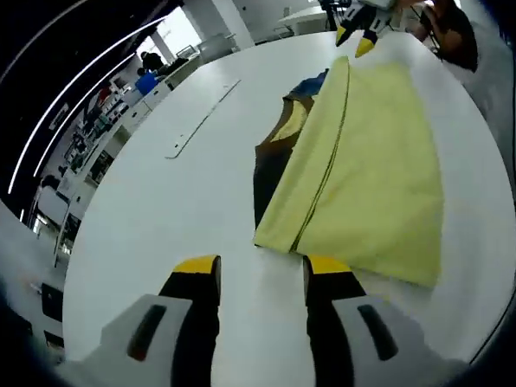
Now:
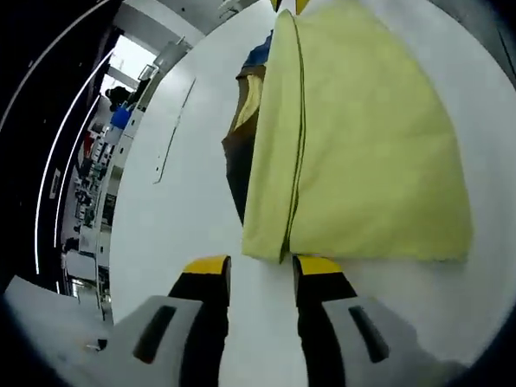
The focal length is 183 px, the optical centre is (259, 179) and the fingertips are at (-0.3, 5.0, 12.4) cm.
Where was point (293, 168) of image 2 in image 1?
[316, 188]
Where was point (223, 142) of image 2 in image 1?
[257, 148]
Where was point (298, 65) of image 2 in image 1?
[342, 110]
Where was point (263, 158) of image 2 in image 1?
[293, 174]
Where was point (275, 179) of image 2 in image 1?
[299, 193]
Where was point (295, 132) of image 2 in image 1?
[325, 162]
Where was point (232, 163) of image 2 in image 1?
[260, 167]
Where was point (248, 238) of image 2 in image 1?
[264, 232]
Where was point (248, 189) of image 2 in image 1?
[274, 193]
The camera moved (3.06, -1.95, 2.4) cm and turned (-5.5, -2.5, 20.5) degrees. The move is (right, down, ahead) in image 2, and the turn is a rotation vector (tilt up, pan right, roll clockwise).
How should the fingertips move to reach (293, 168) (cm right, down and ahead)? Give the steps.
Same point in image 1: (316, 188)
Lens distortion: too large to triangulate
Depth ≈ 13.7 cm
Right of the camera = (x − centre x) × depth / focal length = (293 − 259) × 13.7 / 183 = 2.5 cm
Down from the camera = (y − centre y) × depth / focal length = (168 − 179) × 13.7 / 183 = -0.8 cm
Offset = (right, down, depth) − fingertips = (2.5, -0.8, 13.7) − (-0.3, 5.0, 12.4) = (2.8, -5.8, 1.3) cm
Is that point where the fingertips would close? no
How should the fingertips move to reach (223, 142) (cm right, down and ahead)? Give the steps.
Same point in image 1: (257, 148)
Lens distortion: small
With the camera's turn undone = (257, 148) rotated by (5.5, 2.5, -20.5) degrees = (251, 131)
Parallax in x = 251 − 223 = 28 px
Pixels from centre = 251 − 259 = -8 px
Depth = (focal length × move right − pixels from centre × move ahead) / parallax = (183 × 3.06 − (-8) × 2.4) / 28 = (559.98 − (-19.2)) / 28 = 579.18 / 28 = 20.7 cm
Right of the camera = (x − centre x) × depth / focal length = (223 − 259) × 20.7 / 183 = -4.1 cm
Down from the camera = (y − centre y) × depth / focal length = (142 − 179) × 20.7 / 183 = -4.2 cm
Offset = (right, down, depth) − fingertips = (-4.1, -4.2, 20.7) − (-0.3, 5.0, 12.4) = (-3.8, -9.2, 8.3) cm
Is that point where the fingertips would close? no
